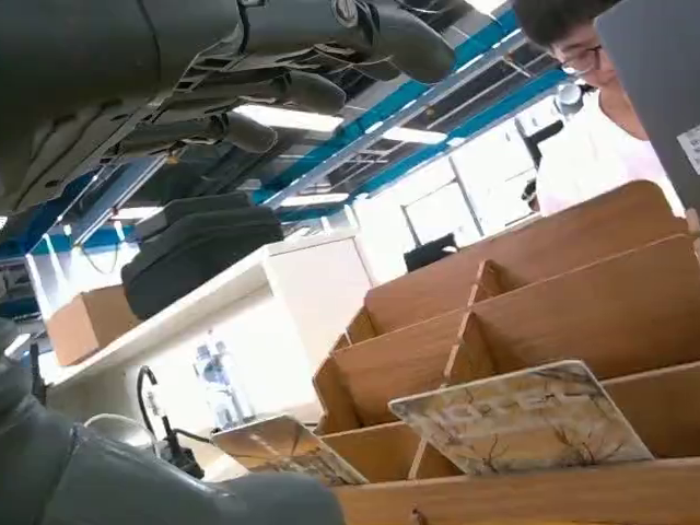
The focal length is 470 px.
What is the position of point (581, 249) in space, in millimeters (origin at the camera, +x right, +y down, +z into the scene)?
(124, -7, 256)

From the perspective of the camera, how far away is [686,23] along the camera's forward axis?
0.29m

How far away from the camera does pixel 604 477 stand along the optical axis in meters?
0.13

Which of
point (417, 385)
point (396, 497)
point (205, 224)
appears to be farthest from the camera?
point (205, 224)

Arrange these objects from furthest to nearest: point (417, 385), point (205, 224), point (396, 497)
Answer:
point (205, 224)
point (417, 385)
point (396, 497)

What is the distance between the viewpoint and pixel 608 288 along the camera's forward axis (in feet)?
0.69

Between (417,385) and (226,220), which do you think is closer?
(417,385)

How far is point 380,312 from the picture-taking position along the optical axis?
0.33m

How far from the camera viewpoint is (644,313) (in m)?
0.20

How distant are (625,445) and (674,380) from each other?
0.103 feet

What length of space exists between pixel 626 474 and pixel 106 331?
97.3 centimetres

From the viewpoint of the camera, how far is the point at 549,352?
0.23 m

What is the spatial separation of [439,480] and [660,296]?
124 millimetres

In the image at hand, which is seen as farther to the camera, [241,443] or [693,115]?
[693,115]

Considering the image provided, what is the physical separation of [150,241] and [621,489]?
2.575ft

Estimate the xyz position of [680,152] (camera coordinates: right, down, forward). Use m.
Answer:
(0.216, -0.072, 0.312)

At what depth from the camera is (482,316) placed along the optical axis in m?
0.24

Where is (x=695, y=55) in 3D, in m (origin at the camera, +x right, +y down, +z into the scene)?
(0.211, -0.127, 0.294)

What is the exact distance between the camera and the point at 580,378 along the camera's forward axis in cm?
10.9

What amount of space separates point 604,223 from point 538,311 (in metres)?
0.06

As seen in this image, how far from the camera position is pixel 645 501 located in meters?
0.12

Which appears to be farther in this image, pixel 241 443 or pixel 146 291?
pixel 146 291

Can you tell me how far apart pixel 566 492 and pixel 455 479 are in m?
0.04
